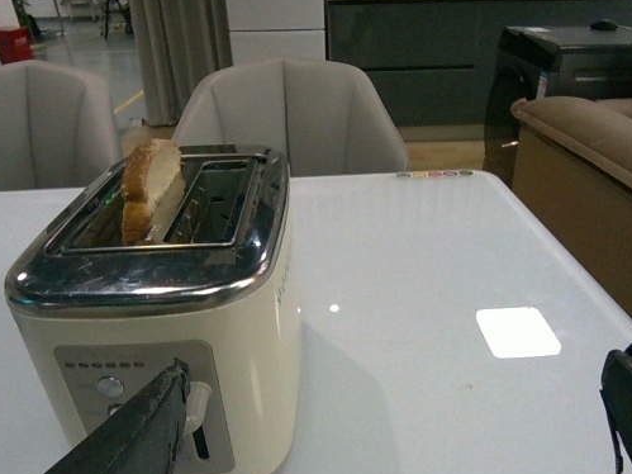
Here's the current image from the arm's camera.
**what is distance of the bread near [152, 189] to the camera
Answer in inches. Roughly is fine. Write numbers in words.**
thirteen inches

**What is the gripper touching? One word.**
Toaster

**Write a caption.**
A slice of bread sticks out of a cream and chrome toaster on a white table.

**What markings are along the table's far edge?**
A row of small coloured dots

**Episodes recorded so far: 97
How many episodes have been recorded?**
97 episodes have been recorded so far.

**Check whether the distance from the camera to the spot at [210, 280] is below 5.6 inches.**
no

**How far from the camera would you say the spot at [531, 122] is? Answer in inches. Roughly is fine. Write numbers in words.**
sixty-five inches

